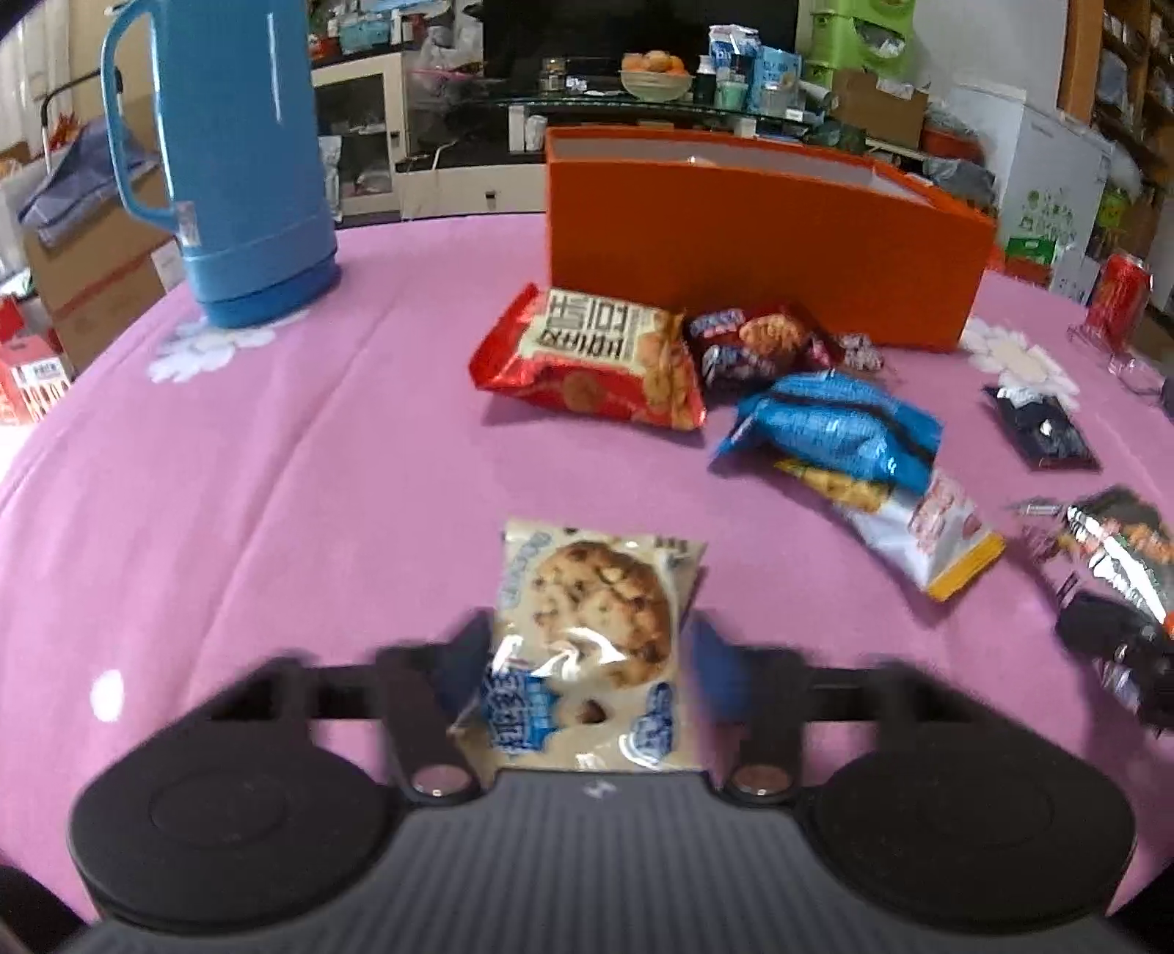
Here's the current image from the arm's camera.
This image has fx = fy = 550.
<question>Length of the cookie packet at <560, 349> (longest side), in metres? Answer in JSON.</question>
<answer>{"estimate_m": 0.098}</answer>
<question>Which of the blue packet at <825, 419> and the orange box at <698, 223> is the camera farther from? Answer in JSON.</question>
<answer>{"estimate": "orange box"}</answer>
